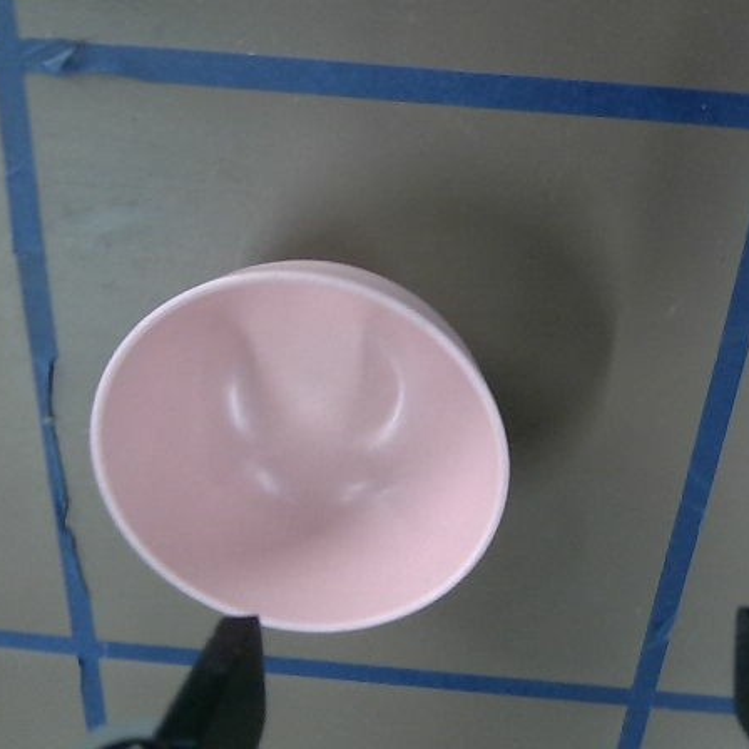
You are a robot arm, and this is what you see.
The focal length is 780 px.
sideways move needed to align with the bowl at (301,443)?
Answer:
6.2 centimetres left, approximately.
how far do I still have to push forward to be even with the bowl
Answer:
Close to 12.0 centimetres.
